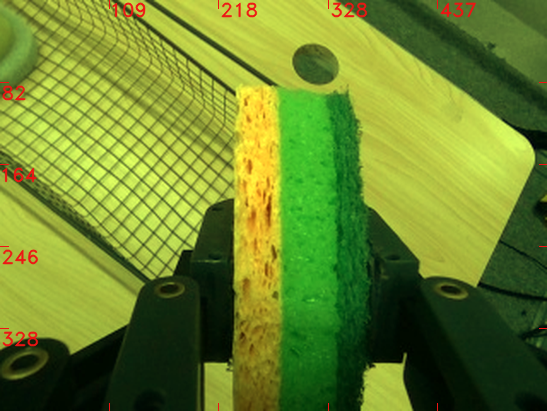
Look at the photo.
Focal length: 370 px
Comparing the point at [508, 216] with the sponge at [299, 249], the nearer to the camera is the sponge at [299, 249].
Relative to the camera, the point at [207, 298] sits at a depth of 7.6 cm.
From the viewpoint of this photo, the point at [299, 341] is 6.9 cm away.
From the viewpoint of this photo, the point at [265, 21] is 38.7 cm away.
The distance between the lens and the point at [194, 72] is 35.1 cm.
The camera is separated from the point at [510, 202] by 38.8 cm.
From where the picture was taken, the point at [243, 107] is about 8.0 cm away.
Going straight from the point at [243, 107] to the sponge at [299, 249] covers 3.3 cm.
